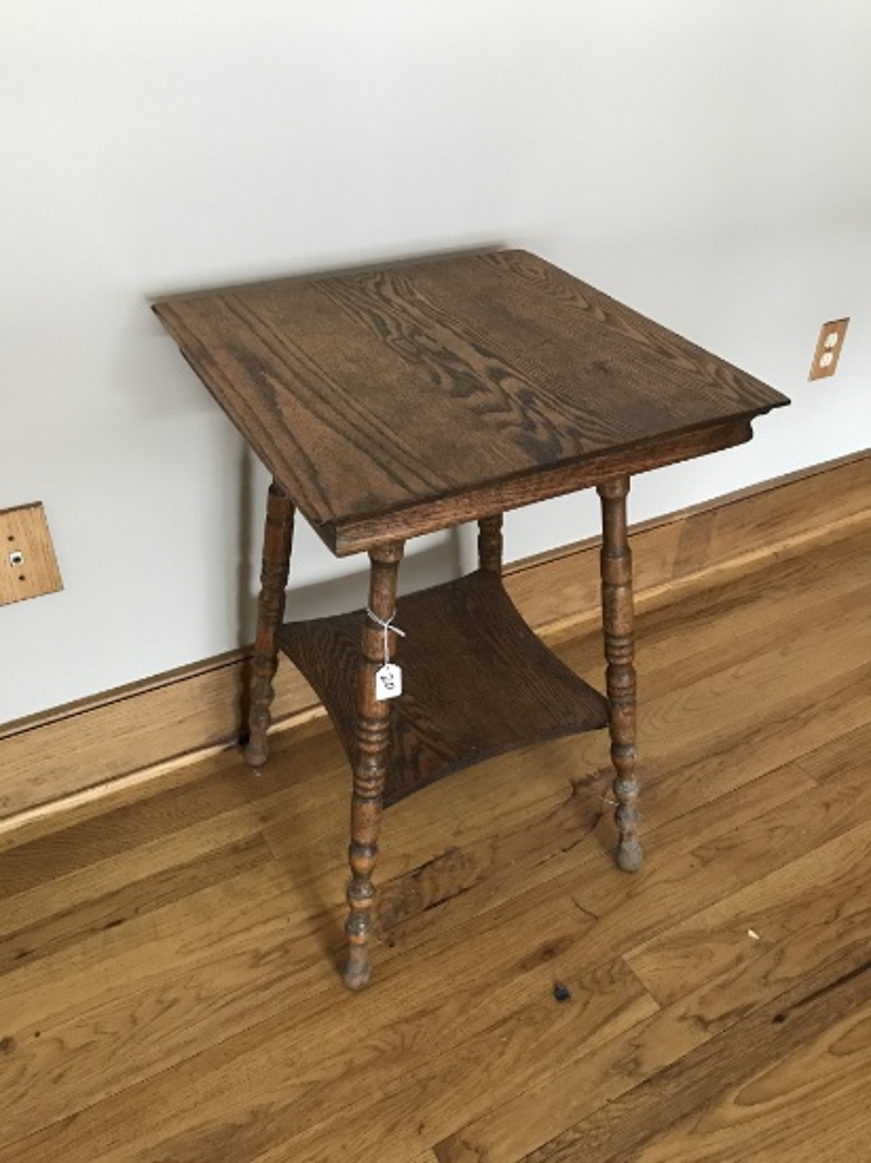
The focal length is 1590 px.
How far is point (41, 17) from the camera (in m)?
1.788
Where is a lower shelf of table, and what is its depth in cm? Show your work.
Pixel: (449, 679)
Edge pixels: (284, 650), (605, 700)
Size in pixels = sqrt((605 - 284)^2 + (700 - 650)^2) = 325 px
Physical size ≈ 45.1 cm
Distance from the camera = focal length * physical size / size in pixels = 1590 * 45.1 / 325 = 220.6 cm
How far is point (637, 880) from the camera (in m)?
2.289
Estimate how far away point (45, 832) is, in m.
2.314
